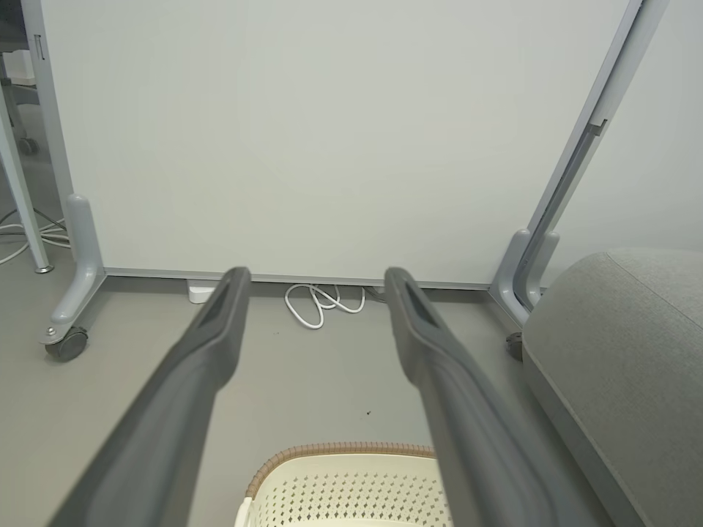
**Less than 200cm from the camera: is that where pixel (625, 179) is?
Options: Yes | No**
Yes

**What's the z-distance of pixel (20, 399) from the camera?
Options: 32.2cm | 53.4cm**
53.4cm

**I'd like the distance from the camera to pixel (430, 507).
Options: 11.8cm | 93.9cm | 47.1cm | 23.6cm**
47.1cm

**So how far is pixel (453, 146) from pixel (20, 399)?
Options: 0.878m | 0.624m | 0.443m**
0.878m

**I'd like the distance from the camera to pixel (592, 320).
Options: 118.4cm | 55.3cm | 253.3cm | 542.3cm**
55.3cm

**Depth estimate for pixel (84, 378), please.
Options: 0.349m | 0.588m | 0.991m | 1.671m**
0.588m

